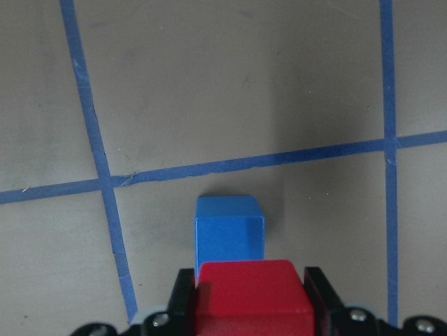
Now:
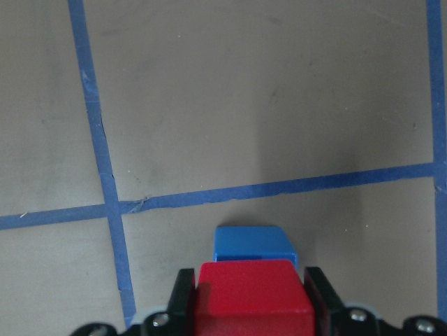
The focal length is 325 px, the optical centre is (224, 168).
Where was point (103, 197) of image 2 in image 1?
[96, 173]
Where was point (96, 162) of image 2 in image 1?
[89, 141]
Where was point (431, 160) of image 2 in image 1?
[382, 137]
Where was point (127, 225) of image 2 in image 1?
[119, 196]
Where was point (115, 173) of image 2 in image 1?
[107, 152]
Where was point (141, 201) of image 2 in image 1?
[131, 175]
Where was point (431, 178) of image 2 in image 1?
[383, 152]
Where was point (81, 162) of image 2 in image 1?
[75, 142]
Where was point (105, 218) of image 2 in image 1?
[99, 191]
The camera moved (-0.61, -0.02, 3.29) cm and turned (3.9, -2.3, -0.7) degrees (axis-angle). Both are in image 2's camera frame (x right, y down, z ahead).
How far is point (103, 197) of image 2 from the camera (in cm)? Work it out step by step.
Match in image 1: (96, 173)
Lens distortion: small
Corrected for the turn = (96, 173) rotated by (-3.9, 2.3, 0.7) degrees = (110, 193)
Disparity in x = 110 - 103 = 7 px, too small to triangulate
Estimated depth: about 23.1 cm
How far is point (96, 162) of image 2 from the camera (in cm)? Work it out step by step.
Match in image 1: (89, 141)
Lens distortion: small
Corrected for the turn = (89, 141) rotated by (-3.9, 2.3, 0.7) degrees = (105, 162)
Disparity in x = 105 - 96 = 9 px, too small to triangulate
Estimated depth: about 22.7 cm
